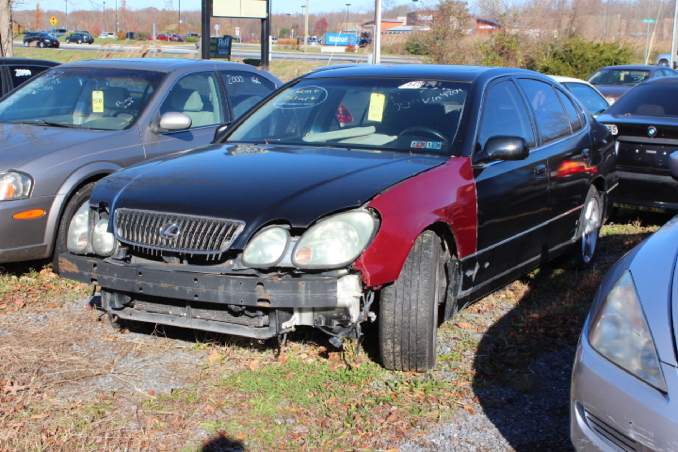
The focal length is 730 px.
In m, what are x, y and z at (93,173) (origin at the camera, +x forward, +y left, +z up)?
(5.47, 1.85, 0.39)

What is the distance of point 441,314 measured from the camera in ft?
14.8

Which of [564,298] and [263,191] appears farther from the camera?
[564,298]

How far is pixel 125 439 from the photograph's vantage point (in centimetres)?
312

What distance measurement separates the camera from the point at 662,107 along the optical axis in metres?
7.71

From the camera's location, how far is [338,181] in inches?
144

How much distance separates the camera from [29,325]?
457 cm

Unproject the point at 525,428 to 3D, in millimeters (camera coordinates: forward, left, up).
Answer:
(3363, -865, -939)

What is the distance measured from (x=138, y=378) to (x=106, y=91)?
11.1ft

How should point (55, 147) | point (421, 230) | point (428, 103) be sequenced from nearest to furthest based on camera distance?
1. point (421, 230)
2. point (428, 103)
3. point (55, 147)

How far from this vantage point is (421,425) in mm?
3377

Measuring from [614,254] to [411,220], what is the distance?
148 inches

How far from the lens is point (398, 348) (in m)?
3.73

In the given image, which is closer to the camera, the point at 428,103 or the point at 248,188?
the point at 248,188

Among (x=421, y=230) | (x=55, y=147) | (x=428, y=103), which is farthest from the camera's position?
(x=55, y=147)

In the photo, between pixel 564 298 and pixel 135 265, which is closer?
pixel 135 265

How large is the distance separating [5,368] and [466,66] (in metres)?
3.51

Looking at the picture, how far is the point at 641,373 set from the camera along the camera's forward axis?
2432 millimetres

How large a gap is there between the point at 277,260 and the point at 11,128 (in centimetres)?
369

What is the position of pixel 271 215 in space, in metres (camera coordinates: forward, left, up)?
(3.40, 0.32, 0.05)

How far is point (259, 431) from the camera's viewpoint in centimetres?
325

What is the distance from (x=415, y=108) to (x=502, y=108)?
62 cm

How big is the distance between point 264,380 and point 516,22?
24.1 m
